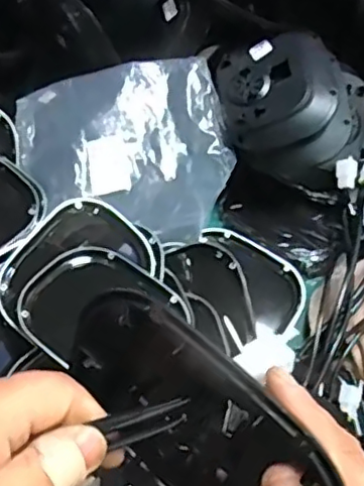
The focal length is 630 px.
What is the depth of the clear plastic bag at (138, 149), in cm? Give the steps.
Endpoints: (17, 152), (233, 152)
True span ≈ 22.8 cm
Apparent span = 233 - 17 = 216 px
Distance = focal length × true span / apparent span = 630 × 22.8 / 216 = 66.5 cm
